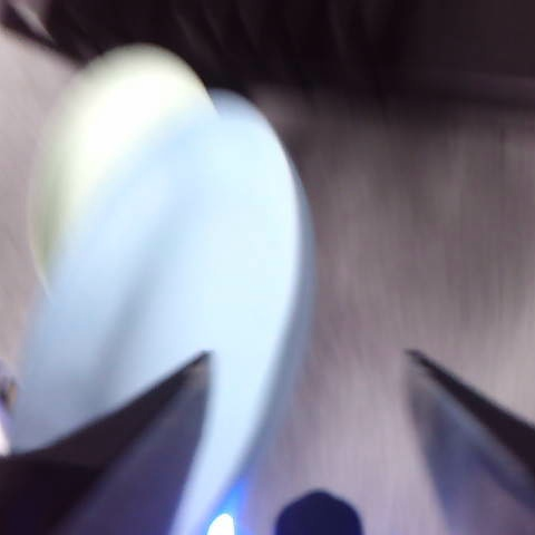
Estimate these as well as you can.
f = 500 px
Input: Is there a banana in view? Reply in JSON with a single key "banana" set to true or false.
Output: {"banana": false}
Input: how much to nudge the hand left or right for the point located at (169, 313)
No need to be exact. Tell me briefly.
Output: I'd say 7 cm to the left.
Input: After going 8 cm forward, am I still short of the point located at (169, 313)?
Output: yes
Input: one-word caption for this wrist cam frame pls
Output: Blurry
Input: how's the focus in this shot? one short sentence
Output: The image is heavily blurred, with no crisp detail on the pale rounded objects.
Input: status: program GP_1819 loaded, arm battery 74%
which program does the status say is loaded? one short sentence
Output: The loaded program is GP_1819.
